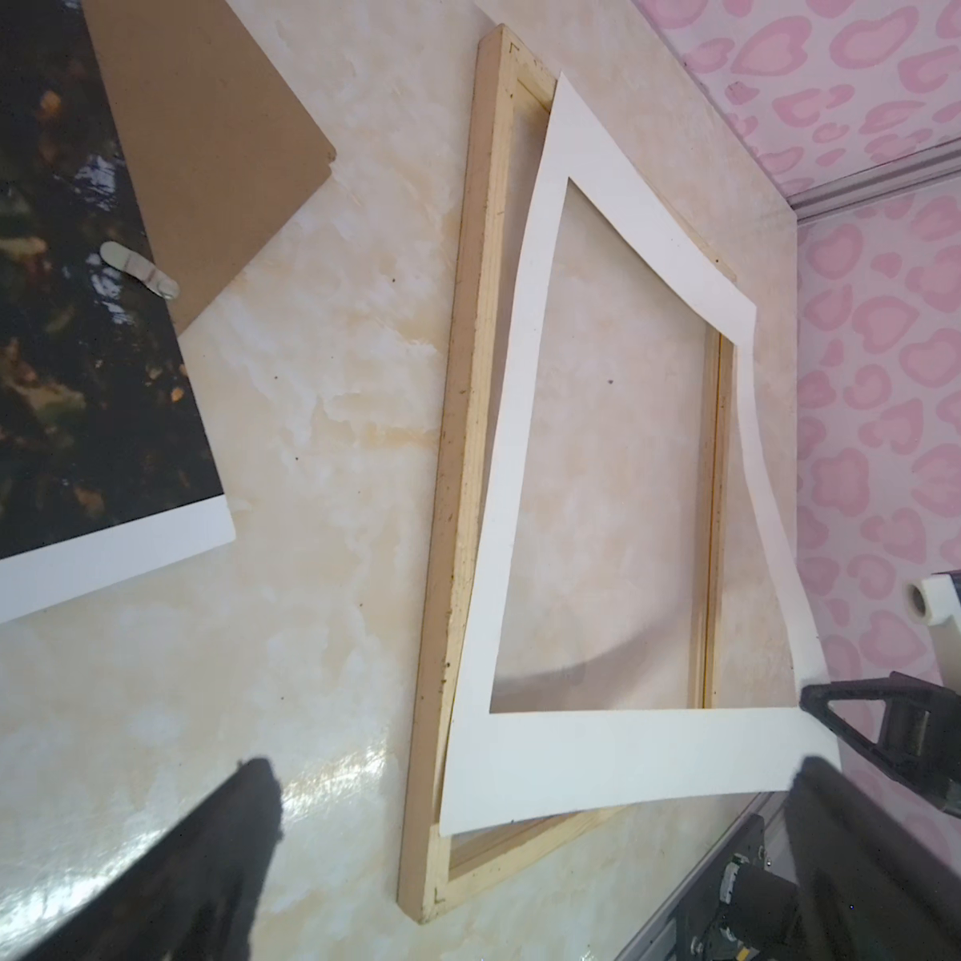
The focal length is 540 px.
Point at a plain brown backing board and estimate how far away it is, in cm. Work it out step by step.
Pixel: (226, 148)
Opposite edges: (128, 166), (310, 115)
Apparent size = sqrt((310 - 128)**2 + (166 - 115)**2) = 189 px
Actual size ~ 7.7 cm
Depth = focal length * actual size / apparent size = 540 * 7.7 / 189 = 22.0 cm
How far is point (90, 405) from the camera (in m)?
0.176
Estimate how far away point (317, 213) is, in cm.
23.6
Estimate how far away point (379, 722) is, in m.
0.257
